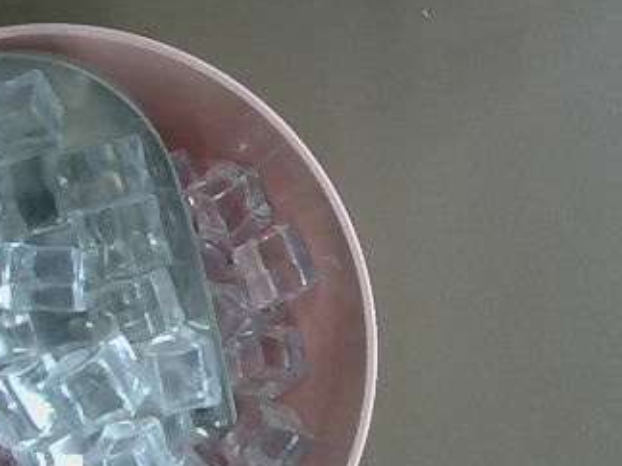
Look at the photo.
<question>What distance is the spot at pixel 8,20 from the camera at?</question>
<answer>about 36.0cm</answer>
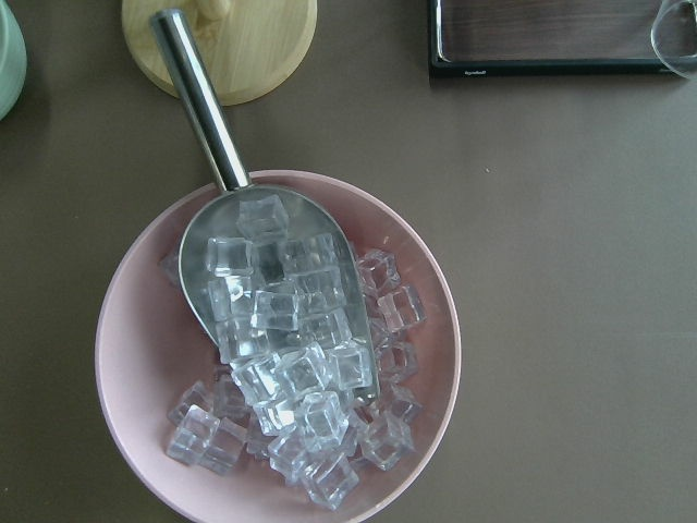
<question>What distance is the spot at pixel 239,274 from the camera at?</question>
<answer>about 28.6cm</answer>
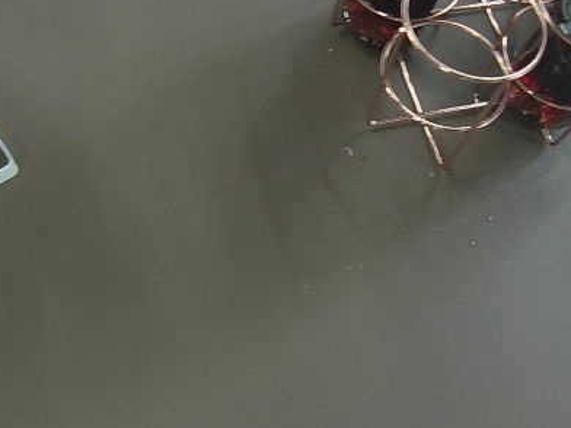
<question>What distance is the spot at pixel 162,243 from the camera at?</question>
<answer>about 42.8cm</answer>
